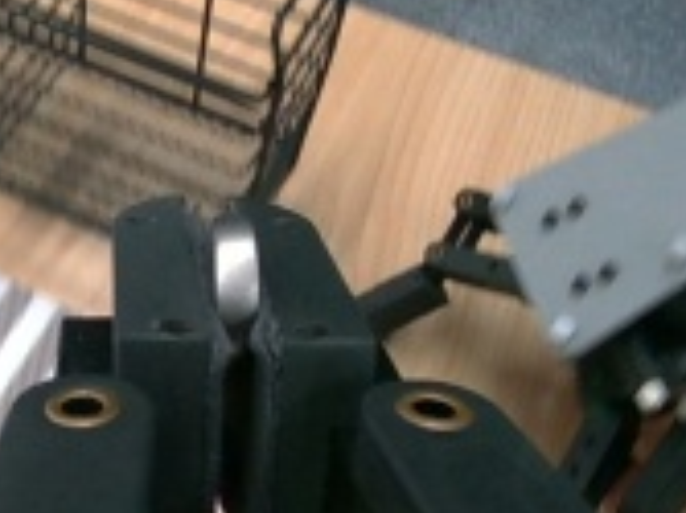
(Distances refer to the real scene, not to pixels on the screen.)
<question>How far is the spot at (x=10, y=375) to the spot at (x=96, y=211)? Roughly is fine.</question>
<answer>3 inches</answer>
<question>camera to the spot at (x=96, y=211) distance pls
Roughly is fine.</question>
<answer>15 inches</answer>
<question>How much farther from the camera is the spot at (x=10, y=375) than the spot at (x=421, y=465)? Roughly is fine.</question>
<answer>10 inches</answer>
